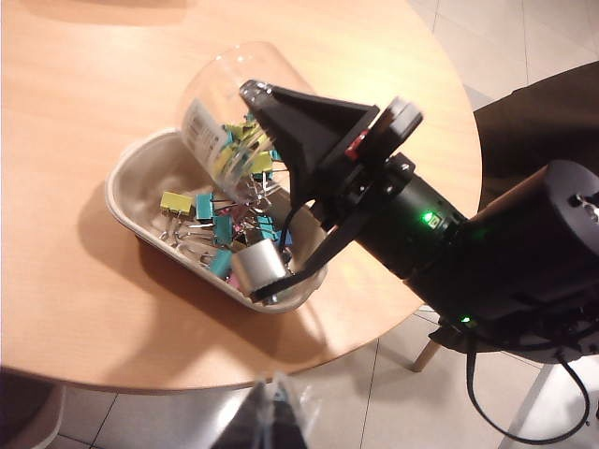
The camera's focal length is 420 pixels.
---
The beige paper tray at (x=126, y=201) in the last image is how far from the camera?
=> ~13.8 inches
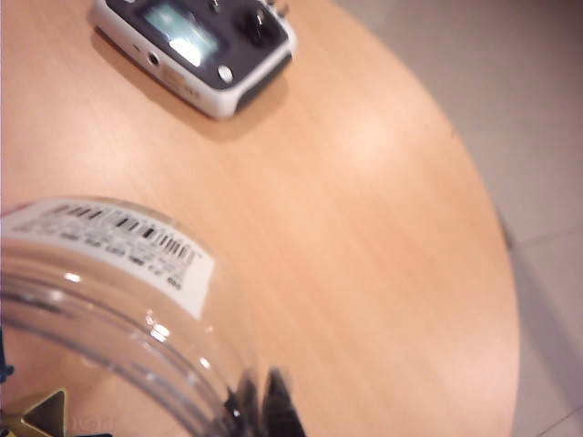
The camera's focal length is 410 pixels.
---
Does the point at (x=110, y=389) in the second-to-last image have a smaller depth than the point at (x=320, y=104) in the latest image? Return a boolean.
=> true
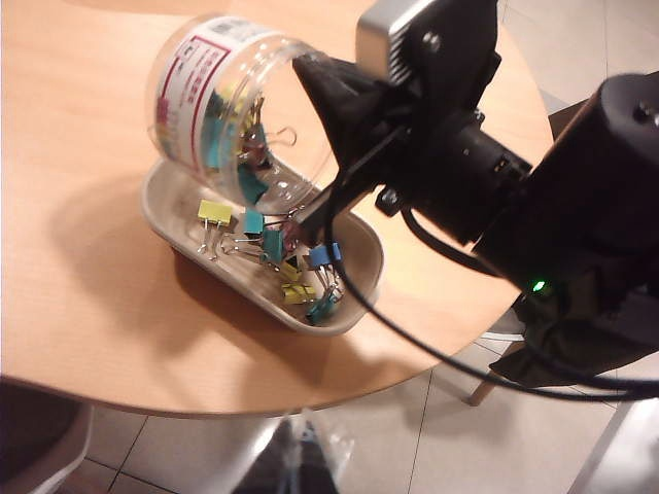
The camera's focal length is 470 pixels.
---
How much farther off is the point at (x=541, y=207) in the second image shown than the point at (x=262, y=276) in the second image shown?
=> ~67.5 inches
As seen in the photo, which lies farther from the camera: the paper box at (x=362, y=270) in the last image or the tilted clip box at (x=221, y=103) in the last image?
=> the paper box
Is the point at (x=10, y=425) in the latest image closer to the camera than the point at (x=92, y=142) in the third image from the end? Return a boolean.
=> false
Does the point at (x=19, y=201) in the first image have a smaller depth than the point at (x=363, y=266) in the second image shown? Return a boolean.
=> true
